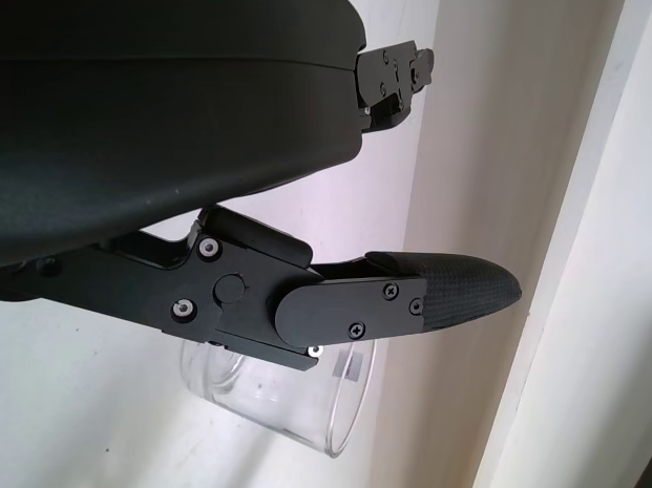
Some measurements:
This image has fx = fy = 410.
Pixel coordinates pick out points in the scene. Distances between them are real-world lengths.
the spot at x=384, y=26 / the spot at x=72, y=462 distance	454 mm
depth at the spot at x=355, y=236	498 mm
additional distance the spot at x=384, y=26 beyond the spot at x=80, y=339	217 mm
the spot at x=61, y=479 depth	217 mm
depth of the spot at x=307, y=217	405 mm
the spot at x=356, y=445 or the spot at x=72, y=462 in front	The spot at x=72, y=462
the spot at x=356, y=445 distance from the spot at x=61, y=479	596 mm
